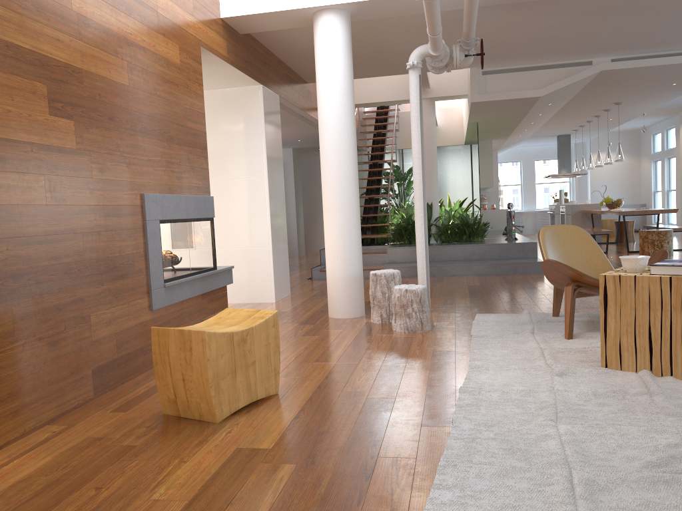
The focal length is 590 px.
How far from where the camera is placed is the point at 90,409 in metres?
2.95

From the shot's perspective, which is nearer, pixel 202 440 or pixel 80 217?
pixel 202 440

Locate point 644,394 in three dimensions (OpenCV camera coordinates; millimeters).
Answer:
(1395, 638, 2716)

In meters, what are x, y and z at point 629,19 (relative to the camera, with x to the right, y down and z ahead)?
(2.91, -2.38, 5.95)

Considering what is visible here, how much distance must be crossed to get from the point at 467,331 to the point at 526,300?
58.3 inches

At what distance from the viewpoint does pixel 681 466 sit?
1945mm

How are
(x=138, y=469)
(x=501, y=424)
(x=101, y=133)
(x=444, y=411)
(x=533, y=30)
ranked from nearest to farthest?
1. (x=138, y=469)
2. (x=501, y=424)
3. (x=444, y=411)
4. (x=101, y=133)
5. (x=533, y=30)

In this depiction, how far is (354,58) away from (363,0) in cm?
214

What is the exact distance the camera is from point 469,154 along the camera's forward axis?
1310 cm

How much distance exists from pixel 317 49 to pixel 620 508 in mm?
4254

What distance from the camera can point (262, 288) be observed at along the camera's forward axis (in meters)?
6.29

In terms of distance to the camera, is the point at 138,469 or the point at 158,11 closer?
the point at 138,469

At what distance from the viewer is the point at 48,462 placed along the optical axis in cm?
231

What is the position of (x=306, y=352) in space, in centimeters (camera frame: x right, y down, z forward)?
(-23, 65, 394)

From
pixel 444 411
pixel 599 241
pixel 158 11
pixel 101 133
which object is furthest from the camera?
pixel 599 241

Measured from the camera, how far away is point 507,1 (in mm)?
5002

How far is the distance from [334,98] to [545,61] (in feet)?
12.7

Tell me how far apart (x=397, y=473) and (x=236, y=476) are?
573 millimetres

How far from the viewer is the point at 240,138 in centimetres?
620

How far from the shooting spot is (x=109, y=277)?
329cm

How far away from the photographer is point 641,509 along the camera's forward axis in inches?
68.4

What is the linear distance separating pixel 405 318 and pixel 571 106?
287 inches

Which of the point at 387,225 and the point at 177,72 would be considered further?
the point at 387,225
